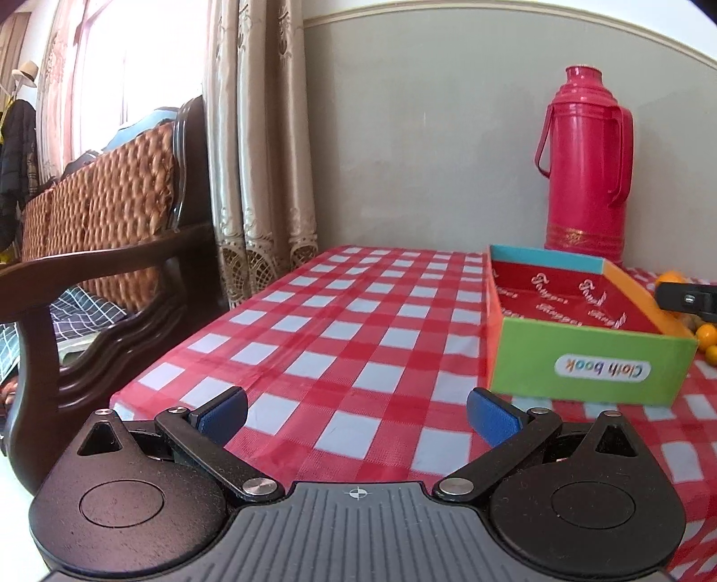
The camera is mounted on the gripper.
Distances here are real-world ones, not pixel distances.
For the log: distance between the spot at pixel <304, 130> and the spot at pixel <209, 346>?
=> 0.493m
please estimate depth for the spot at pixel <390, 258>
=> 0.558m
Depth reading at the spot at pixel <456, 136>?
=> 0.556m
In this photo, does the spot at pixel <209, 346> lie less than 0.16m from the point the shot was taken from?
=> No
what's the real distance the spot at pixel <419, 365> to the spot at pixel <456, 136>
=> 0.502m
